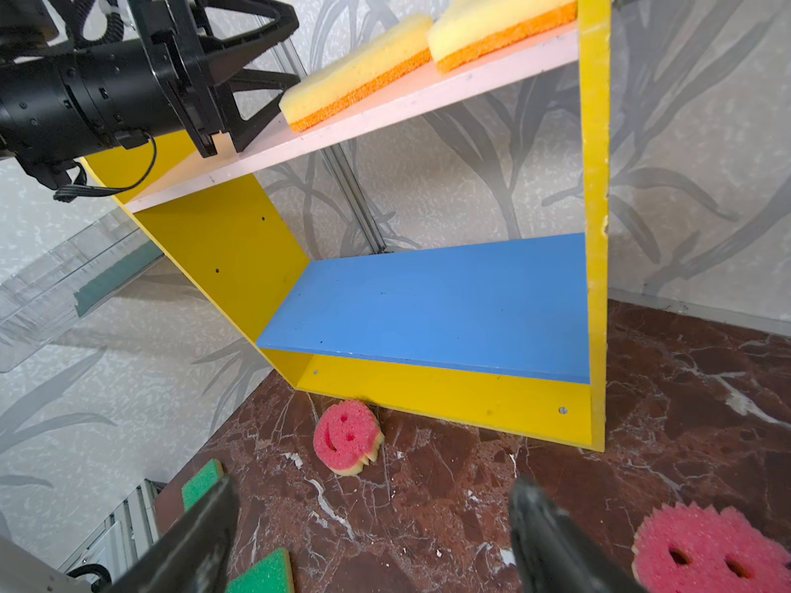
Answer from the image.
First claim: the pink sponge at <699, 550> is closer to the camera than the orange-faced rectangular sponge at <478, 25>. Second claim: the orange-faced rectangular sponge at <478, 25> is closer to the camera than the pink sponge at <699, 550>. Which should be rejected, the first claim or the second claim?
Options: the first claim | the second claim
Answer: the first claim
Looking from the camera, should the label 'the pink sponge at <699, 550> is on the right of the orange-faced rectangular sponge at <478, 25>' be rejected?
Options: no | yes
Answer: no
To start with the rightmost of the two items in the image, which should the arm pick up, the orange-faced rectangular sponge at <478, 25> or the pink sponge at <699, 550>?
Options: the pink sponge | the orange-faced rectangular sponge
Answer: the pink sponge
